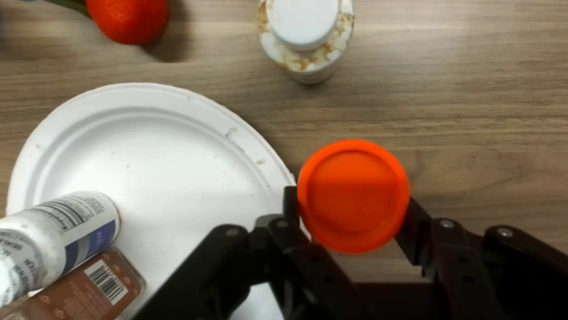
Check whether the width of the orange lid is under 2.3 cm.
1. No
2. Yes
1
Estimate how far from the lens the orange lid is.
1. 27.4 cm
2. 15.0 cm
3. 8.3 cm
2
How far from the orange lid at x=353, y=196 is the white plate at x=186, y=165?
1. 12.9 cm
2. 26.2 cm
3. 6.3 cm
1
